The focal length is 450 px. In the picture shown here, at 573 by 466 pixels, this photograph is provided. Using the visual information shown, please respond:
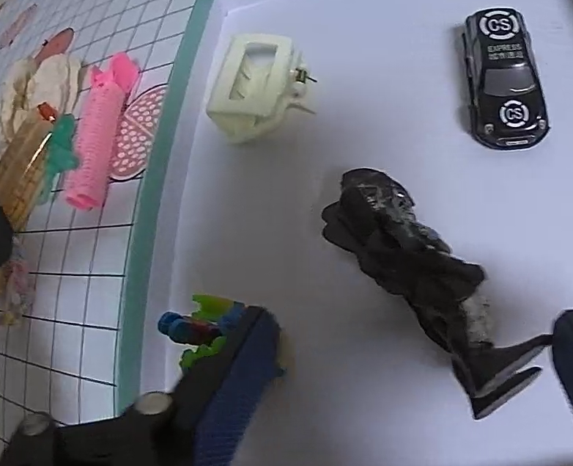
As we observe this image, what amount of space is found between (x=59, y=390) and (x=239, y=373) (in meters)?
0.199

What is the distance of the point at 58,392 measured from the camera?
0.761 ft

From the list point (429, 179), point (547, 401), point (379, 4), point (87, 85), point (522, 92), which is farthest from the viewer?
point (87, 85)

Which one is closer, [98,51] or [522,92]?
[522,92]

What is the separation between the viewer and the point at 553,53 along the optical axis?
181 millimetres

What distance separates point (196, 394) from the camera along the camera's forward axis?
8.4cm

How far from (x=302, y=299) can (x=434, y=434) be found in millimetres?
76

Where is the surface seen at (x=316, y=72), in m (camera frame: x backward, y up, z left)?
(-0.231, 0.085, -0.014)

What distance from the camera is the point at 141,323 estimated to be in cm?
19.7

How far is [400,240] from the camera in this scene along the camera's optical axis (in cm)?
15.2

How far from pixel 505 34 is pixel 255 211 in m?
0.140

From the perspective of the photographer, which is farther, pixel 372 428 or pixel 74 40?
pixel 74 40

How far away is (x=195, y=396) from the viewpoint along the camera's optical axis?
0.273 ft

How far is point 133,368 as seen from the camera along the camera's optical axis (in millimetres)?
187

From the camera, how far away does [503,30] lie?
163 millimetres

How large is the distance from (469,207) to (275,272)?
0.289ft

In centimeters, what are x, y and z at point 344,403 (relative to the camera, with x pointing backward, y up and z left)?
(-16.8, -6.7, -2.0)
